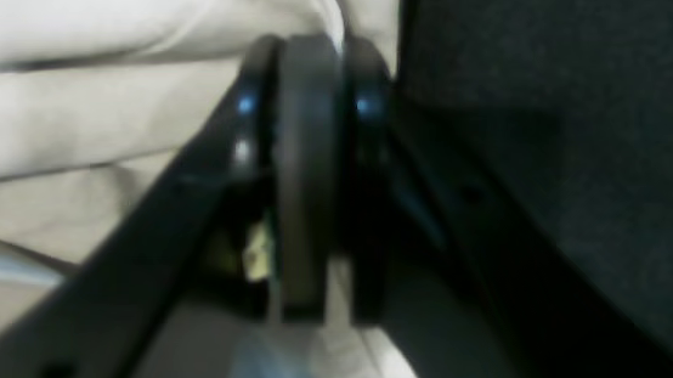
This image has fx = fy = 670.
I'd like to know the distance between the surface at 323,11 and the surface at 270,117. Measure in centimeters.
2.9 cm.
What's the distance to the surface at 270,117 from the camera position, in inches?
3.9 in.
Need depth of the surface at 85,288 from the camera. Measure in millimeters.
69 mm.
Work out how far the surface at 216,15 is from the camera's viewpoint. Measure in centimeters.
11.8 cm.
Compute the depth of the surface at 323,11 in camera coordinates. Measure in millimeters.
117 mm.
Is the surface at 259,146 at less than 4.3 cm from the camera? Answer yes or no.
No.
